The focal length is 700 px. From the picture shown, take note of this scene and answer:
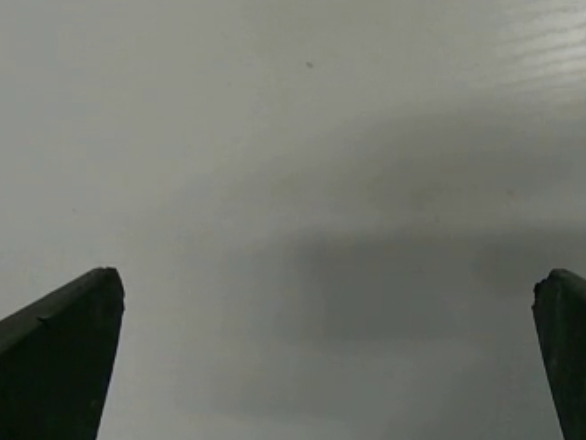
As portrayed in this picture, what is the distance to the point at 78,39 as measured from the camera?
0.264m

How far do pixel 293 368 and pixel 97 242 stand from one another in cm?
9.2

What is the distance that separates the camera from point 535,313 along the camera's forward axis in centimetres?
14.9

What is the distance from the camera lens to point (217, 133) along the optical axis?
24.4 centimetres

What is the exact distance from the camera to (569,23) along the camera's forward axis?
7.34 inches

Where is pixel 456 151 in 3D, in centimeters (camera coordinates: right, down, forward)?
(5.0, -2.1, 20.8)

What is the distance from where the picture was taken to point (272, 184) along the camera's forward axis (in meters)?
0.237

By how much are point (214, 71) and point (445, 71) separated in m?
0.081

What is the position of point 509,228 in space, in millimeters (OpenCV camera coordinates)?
(65, 3, 204)

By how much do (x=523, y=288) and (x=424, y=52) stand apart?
77 mm

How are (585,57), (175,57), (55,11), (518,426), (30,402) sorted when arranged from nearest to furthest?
(30,402) → (585,57) → (518,426) → (175,57) → (55,11)

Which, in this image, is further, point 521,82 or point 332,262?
point 332,262

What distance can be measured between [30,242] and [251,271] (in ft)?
0.337

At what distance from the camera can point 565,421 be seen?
12.9 cm

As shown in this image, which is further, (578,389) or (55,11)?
(55,11)

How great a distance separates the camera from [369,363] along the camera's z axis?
232mm

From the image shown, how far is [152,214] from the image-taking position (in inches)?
10.30

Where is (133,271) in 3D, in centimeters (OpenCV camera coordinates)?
(-6.0, 1.9, 27.0)

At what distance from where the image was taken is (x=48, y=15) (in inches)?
10.58

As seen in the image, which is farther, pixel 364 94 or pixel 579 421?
pixel 364 94

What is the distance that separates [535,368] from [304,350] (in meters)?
0.077

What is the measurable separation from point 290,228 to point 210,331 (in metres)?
0.052

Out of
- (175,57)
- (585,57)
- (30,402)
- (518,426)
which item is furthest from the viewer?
(175,57)
